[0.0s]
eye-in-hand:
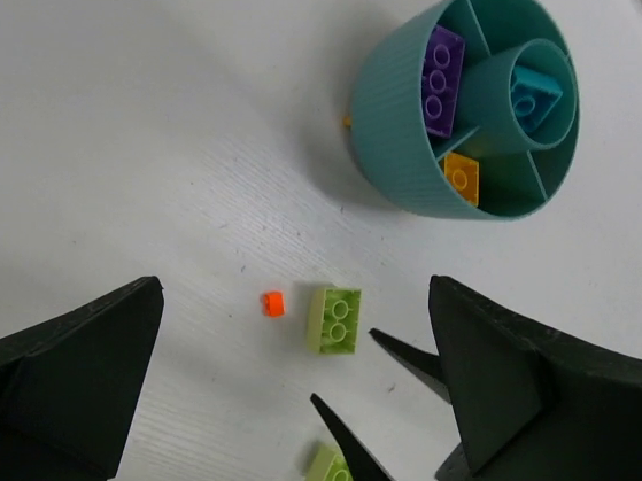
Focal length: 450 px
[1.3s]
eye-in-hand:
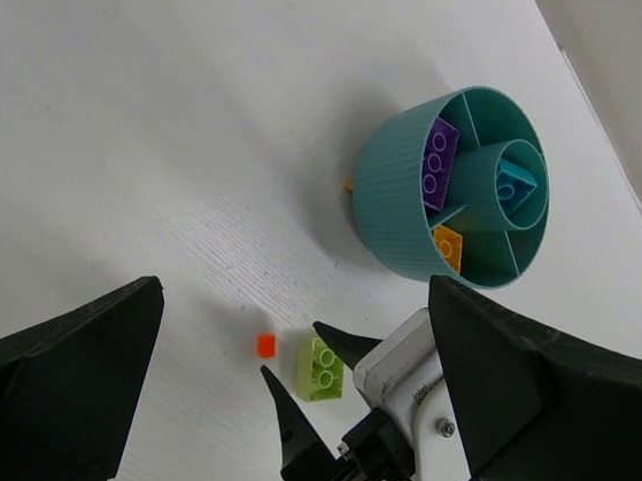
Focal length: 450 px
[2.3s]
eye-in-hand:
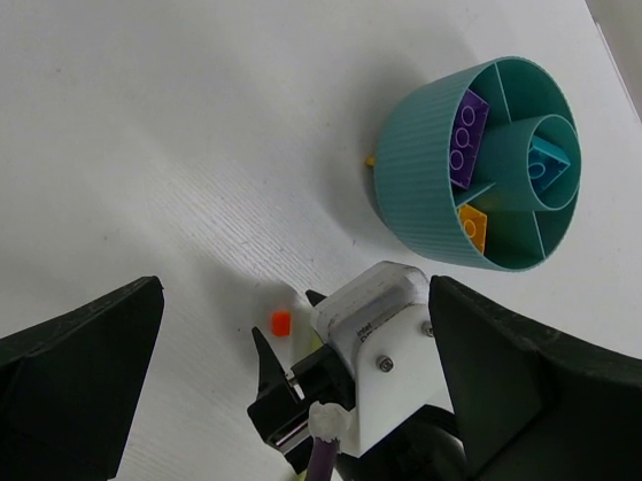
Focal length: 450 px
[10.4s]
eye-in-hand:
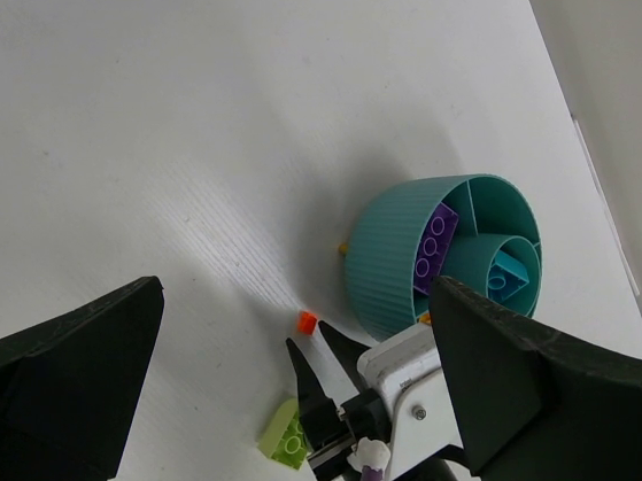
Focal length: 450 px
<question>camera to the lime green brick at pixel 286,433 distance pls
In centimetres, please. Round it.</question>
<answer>Roughly 34 centimetres</answer>
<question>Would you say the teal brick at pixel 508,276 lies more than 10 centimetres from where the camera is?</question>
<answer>Yes</answer>
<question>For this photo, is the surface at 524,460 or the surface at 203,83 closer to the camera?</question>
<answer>The surface at 524,460</answer>
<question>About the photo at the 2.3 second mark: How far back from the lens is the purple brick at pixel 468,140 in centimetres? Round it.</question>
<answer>Roughly 30 centimetres</answer>
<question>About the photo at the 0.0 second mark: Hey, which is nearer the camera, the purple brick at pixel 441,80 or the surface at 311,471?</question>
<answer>The purple brick at pixel 441,80</answer>
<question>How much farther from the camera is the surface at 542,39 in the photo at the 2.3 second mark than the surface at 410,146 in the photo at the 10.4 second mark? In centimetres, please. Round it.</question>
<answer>7 centimetres</answer>
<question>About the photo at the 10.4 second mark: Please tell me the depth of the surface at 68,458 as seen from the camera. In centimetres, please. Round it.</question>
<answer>Roughly 9 centimetres</answer>
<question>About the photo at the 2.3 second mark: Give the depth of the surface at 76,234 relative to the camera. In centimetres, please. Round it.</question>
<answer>Roughly 25 centimetres</answer>
